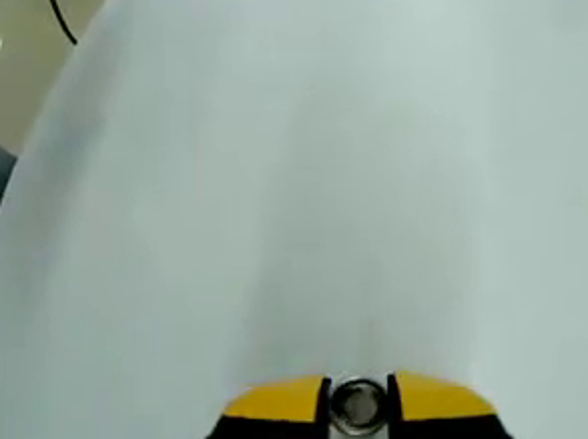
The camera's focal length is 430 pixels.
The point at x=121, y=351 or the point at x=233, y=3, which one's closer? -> the point at x=121, y=351
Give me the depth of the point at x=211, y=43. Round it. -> 10 in
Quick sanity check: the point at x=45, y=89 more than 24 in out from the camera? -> yes
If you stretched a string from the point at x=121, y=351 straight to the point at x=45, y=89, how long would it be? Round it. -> 69 in
